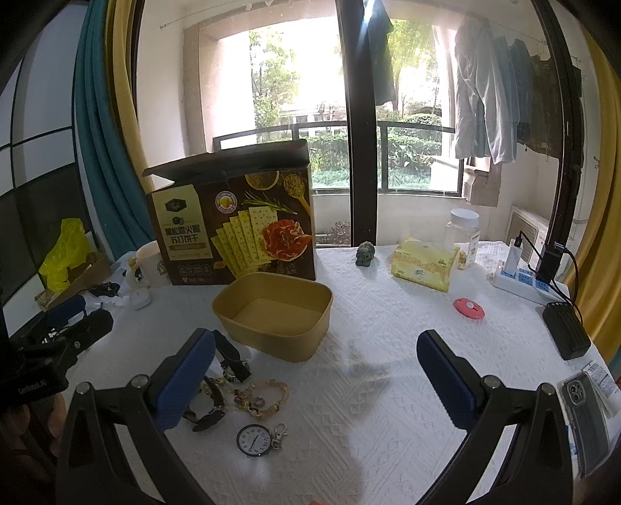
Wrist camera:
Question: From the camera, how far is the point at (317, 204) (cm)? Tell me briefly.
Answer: It's roughly 201 cm from the lens.

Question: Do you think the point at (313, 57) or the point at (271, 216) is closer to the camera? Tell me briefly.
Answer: I'd say the point at (271, 216).

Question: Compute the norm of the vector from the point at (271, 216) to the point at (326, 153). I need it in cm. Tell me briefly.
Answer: Roughly 181 cm in a straight line.

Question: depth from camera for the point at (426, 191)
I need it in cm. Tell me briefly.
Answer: Approximately 193 cm.

